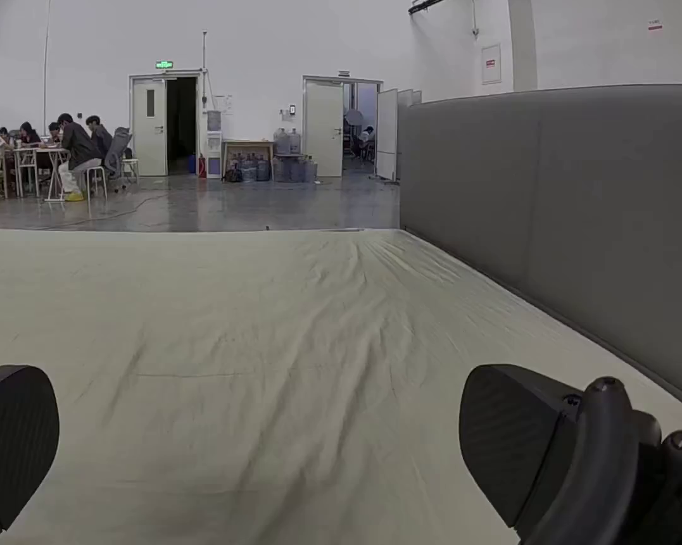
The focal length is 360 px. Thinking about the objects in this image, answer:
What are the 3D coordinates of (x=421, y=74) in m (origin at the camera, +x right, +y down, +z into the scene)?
(2.020, -4.328, 7.277)

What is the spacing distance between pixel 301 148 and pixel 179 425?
23.740ft

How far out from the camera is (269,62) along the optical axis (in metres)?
6.248

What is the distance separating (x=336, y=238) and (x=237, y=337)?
72.8 cm

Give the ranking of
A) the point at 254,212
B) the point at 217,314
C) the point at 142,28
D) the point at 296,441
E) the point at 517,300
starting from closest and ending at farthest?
the point at 296,441, the point at 217,314, the point at 517,300, the point at 254,212, the point at 142,28

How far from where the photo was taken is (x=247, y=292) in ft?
2.729

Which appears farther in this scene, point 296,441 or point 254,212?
point 254,212

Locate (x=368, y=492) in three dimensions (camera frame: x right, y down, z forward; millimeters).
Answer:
(43, 251, 373)

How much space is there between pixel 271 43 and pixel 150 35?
8.298 feet

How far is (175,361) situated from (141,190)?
5517 millimetres

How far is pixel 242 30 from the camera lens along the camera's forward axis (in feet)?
19.124

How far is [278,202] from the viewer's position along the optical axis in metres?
4.901

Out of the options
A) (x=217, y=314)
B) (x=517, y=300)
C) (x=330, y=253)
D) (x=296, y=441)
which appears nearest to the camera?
(x=296, y=441)

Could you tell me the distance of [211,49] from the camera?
5788 mm

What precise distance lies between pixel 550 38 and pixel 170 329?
347.04 inches

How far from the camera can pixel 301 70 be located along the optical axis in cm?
650.4

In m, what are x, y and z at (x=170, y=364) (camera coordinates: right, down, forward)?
(-0.268, 0.161, 0.536)

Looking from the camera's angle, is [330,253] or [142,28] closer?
[330,253]

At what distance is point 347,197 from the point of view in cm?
551.6

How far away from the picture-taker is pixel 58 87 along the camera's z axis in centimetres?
497.9

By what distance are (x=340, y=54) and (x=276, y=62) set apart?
1399mm

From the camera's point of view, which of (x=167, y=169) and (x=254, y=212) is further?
(x=167, y=169)

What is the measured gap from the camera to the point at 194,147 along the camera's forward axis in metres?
6.729
